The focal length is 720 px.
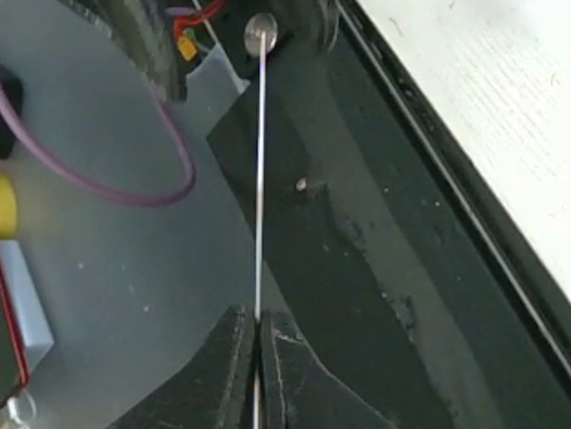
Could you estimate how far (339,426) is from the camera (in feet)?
0.276

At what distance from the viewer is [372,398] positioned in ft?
1.396

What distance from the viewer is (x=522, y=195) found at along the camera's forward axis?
36.6 centimetres

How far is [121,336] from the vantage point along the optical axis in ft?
1.969

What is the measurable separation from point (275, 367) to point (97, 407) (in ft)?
1.855

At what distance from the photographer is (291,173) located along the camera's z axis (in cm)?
47.2

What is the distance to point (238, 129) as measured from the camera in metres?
0.505

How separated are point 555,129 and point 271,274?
207 mm

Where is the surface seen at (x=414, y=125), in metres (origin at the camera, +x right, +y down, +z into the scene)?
(0.073, -0.050, 0.410)

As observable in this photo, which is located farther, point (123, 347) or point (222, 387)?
point (123, 347)

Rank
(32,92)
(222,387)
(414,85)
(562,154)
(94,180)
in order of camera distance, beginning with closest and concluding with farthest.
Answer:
(222,387)
(562,154)
(414,85)
(94,180)
(32,92)

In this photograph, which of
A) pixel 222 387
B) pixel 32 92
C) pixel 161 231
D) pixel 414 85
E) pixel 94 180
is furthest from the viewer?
pixel 32 92

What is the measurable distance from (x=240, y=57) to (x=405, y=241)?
0.179 metres

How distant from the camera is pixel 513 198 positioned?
36.9cm

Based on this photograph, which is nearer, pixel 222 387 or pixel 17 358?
pixel 222 387

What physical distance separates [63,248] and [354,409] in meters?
0.615

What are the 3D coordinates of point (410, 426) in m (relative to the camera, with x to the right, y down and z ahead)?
(0.071, 0.120, 0.407)

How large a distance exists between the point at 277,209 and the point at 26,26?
15.45 inches

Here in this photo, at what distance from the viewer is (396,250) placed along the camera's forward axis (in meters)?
0.417

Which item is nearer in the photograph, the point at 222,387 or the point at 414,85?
the point at 222,387

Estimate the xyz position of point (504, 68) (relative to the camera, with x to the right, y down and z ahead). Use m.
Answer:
(0.112, -0.075, 0.373)

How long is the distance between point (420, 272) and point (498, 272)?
4.6cm

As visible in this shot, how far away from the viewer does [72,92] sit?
0.657 meters
